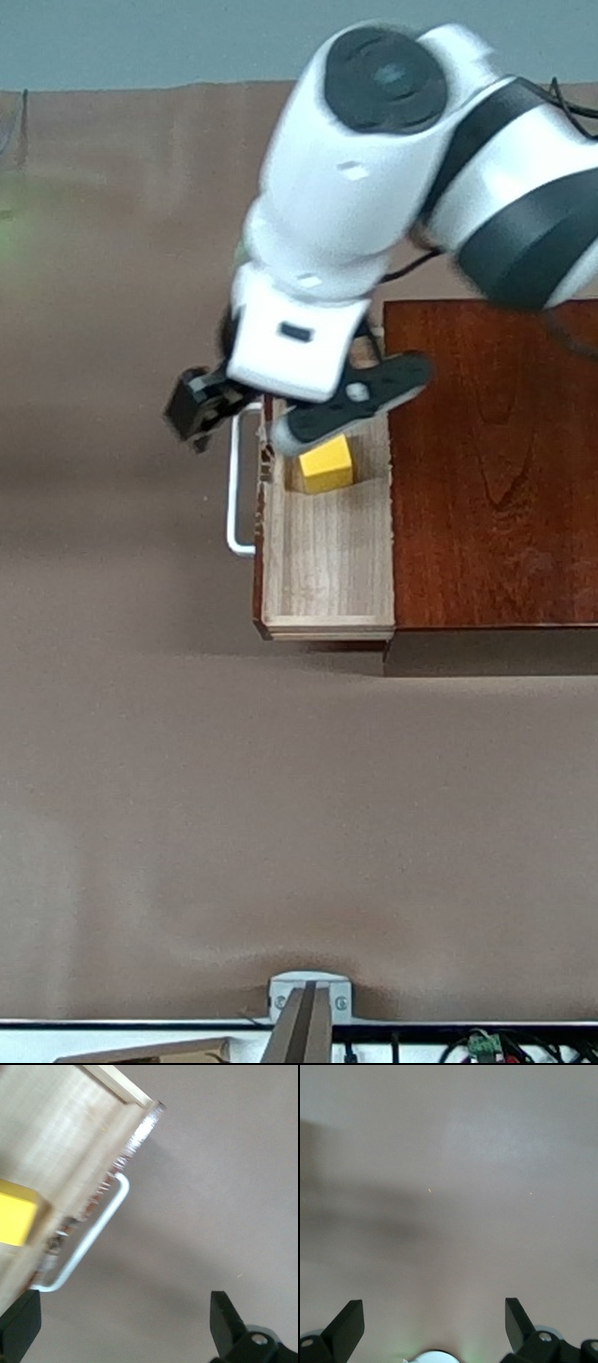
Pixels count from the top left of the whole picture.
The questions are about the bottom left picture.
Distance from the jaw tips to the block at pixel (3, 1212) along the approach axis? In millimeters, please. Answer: Roughly 155 millimeters.
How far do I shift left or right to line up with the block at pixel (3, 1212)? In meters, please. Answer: 0.144 meters left.
